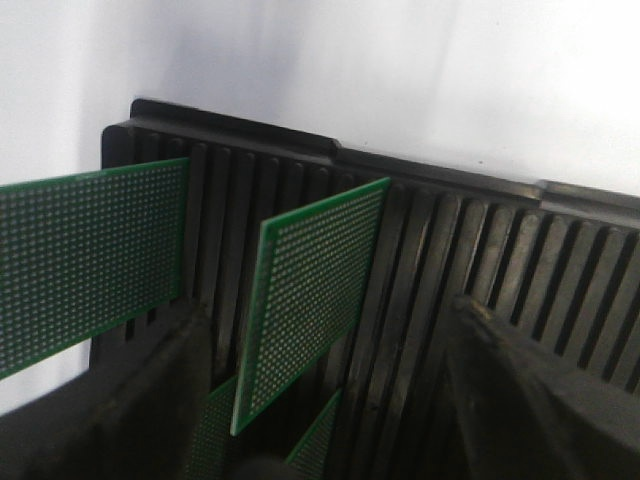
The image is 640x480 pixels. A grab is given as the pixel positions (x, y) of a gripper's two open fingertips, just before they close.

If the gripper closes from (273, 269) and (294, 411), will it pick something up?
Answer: No

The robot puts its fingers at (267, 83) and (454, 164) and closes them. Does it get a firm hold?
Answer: No

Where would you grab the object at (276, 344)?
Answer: [[213, 274], [378, 301]]

